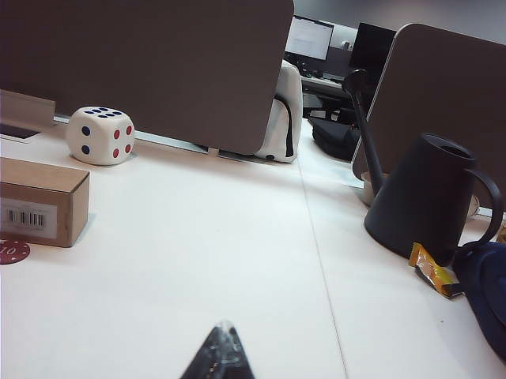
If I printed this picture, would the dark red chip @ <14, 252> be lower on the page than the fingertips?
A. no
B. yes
A
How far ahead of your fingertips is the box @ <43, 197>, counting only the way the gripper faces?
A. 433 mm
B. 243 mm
B
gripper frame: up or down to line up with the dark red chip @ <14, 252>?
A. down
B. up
A
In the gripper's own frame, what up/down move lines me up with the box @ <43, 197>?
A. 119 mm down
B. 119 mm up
A
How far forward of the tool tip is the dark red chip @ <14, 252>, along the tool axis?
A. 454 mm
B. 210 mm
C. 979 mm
B
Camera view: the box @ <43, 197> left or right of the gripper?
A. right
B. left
B
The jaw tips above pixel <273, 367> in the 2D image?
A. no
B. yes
B
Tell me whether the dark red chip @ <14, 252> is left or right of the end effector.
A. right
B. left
B
